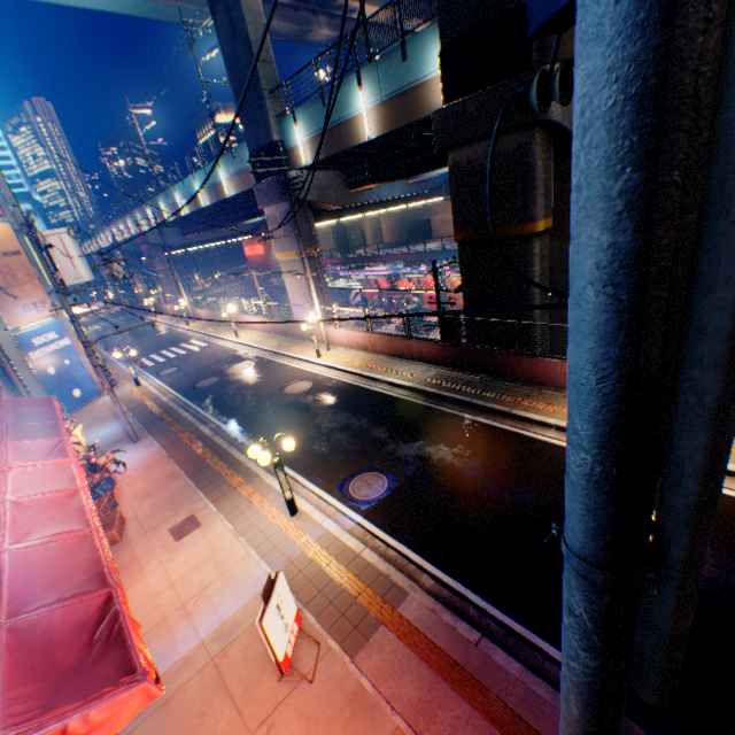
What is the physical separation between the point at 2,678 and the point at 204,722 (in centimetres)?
402

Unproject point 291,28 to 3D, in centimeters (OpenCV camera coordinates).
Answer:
(-705, -3134, 3394)

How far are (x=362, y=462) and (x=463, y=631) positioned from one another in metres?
5.41

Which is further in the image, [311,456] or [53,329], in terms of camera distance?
[53,329]

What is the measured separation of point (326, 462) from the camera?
11227 mm

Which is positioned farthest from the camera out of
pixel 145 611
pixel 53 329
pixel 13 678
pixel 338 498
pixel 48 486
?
pixel 53 329

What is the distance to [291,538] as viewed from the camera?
8.47 meters

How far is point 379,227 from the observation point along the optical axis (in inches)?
2987

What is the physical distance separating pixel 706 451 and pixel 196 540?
33.8 feet

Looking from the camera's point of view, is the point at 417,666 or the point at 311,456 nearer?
the point at 417,666

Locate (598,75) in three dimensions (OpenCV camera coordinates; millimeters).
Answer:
(387, -489, 615)

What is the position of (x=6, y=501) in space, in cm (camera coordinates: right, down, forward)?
(-500, 185, 509)

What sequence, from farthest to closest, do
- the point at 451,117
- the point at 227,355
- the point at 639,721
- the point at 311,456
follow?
the point at 227,355
the point at 451,117
the point at 311,456
the point at 639,721

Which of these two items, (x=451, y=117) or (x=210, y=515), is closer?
(x=210, y=515)

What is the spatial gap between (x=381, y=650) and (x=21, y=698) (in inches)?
188

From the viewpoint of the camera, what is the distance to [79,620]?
11.5ft

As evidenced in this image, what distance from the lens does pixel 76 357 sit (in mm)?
19172

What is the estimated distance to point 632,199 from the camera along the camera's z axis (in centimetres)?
65

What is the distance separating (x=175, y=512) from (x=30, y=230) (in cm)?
978

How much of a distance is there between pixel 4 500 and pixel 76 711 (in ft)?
12.9

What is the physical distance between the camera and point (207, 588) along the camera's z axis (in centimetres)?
766

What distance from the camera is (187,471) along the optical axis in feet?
38.8

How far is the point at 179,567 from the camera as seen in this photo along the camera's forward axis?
8.29 m
